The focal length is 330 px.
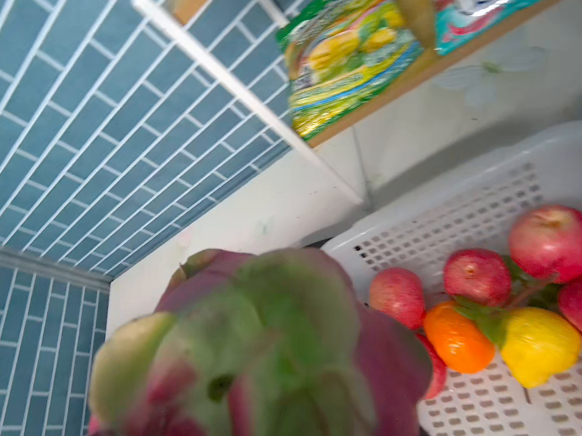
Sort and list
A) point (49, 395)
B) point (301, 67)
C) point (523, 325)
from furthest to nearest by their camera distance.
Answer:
point (49, 395)
point (301, 67)
point (523, 325)

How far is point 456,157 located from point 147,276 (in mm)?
662

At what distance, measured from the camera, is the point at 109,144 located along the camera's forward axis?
22.26 inches

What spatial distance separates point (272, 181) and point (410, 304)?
1.149 feet

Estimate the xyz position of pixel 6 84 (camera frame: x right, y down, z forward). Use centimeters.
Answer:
(-40.8, -17.9, 44.6)

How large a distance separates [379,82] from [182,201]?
1.684 feet

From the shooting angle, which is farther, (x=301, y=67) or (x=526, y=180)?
(x=301, y=67)

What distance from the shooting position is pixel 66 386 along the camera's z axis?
2.309ft

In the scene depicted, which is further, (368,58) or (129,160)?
(129,160)

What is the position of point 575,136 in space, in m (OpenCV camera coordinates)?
(0.212, -0.057, 0.286)

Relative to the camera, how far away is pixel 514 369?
1.004 feet

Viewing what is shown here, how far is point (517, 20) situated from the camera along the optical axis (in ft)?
0.955

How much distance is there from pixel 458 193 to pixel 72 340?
87.6 centimetres

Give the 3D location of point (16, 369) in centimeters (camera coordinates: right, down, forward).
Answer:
(-59.5, 30.6, 64.0)

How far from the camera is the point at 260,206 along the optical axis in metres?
0.624

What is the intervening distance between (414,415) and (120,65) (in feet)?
1.764

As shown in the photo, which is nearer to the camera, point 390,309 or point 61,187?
point 390,309

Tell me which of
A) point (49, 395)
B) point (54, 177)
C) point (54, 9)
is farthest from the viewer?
point (49, 395)

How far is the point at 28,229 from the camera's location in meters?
0.683

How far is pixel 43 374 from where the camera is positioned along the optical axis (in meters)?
0.677

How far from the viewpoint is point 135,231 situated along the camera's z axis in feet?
2.516

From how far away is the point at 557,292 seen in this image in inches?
12.23

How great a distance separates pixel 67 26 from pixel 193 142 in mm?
241
